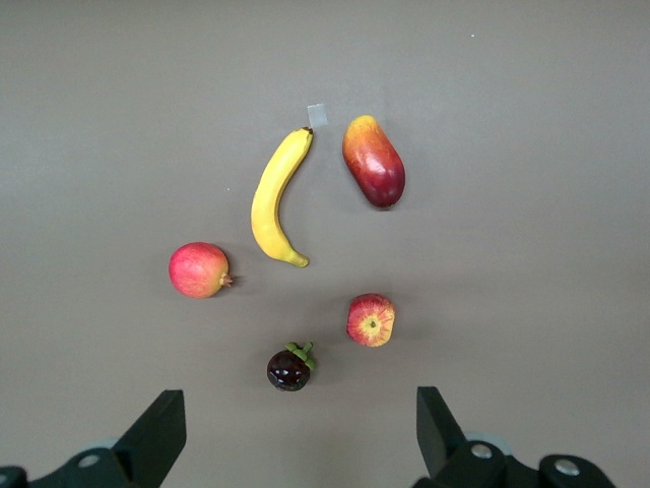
- Suppose the picture is mirrored left-to-right. Is the apple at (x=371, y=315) then to the right or left of the banana?
- Left
- To swap the banana and the apple, which way should someone at the camera slide the banana, left or right?
- Right
- After turning the picture upside down, would the apple end up nearer the top edge than the lookalike red fruit at (x=373, y=162)?
- Yes
